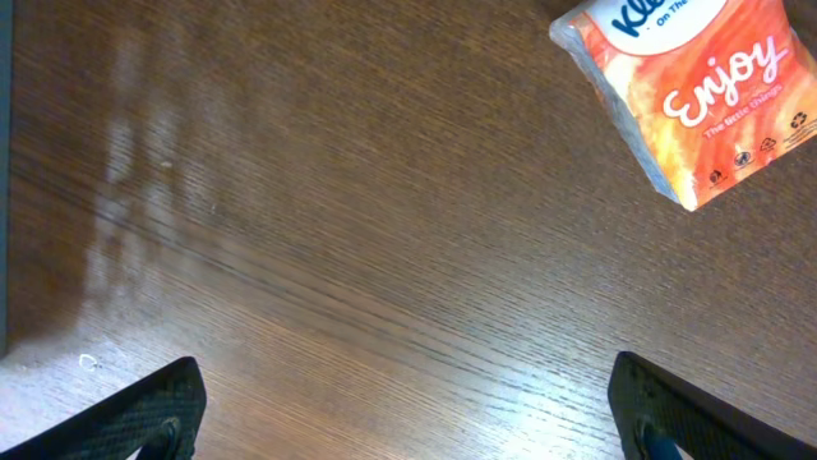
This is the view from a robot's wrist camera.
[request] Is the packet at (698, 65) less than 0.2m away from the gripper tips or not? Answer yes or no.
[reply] Yes.
